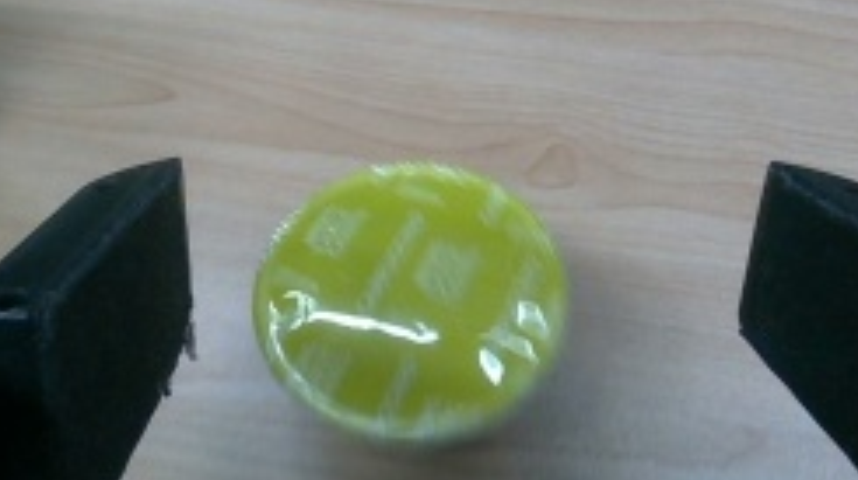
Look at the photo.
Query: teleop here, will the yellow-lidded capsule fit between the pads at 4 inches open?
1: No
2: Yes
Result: 2
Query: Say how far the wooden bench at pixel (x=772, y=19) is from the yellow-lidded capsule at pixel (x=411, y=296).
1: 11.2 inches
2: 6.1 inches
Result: 2
